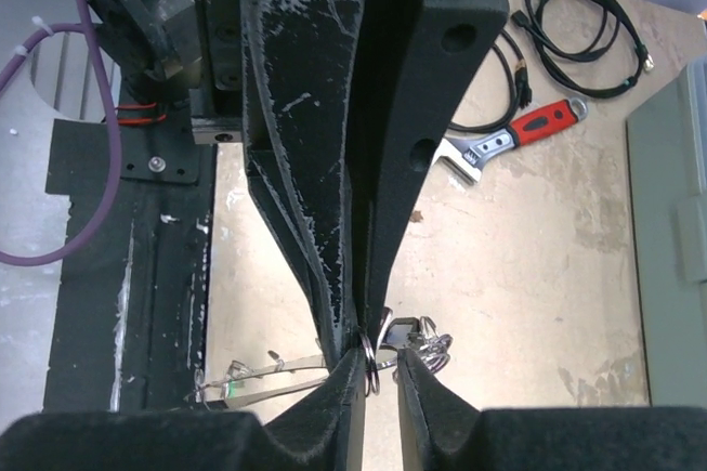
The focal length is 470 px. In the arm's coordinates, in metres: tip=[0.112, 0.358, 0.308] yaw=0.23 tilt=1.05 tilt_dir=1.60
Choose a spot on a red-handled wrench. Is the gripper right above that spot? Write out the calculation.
Red-handled wrench: pixel (467, 154)
Where the gripper would land: (270, 381)
Gap right in the image ≈ 0.195 m
Gap up in the image ≈ 0.242 m
Image right, in the arm's axes = (cos(yaw), sin(yaw)) = (cos(0.23), sin(0.23)) = (0.974, 0.228)
Image up, in the arm's axes = (-sin(yaw), cos(yaw)) = (-0.228, 0.974)
Move = gap right × image right + gap up × image up = 0.195 × (0.974, 0.228) + 0.242 × (-0.228, 0.974) = (0.135, 0.280) m
Target = tip + move = (0.112, 0.358) + (0.135, 0.280) = (0.247, 0.638) m
Distance to move = √(0.135² + 0.280²) = 0.311 m
Lined up (within 0.02 m)? 0.311 ≥ 0.02, so no
